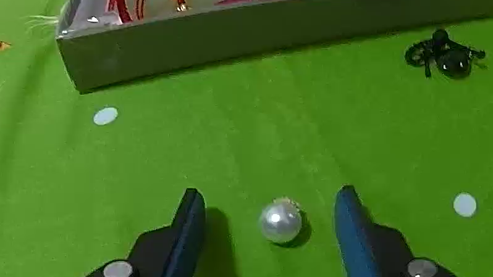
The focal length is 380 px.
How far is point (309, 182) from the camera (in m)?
0.140
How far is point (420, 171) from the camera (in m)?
0.142
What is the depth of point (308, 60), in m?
0.202
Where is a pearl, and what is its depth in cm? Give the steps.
Position in the image: (280, 221)
Edges: (263, 233), (300, 208)
Apparent span = √((300 - 263)² + (233 - 208)²) = 45 px
True span ≈ 1.4 cm
Distance = focal length × true span / apparent span = 380 × 1.4 / 45 = 11.8 cm
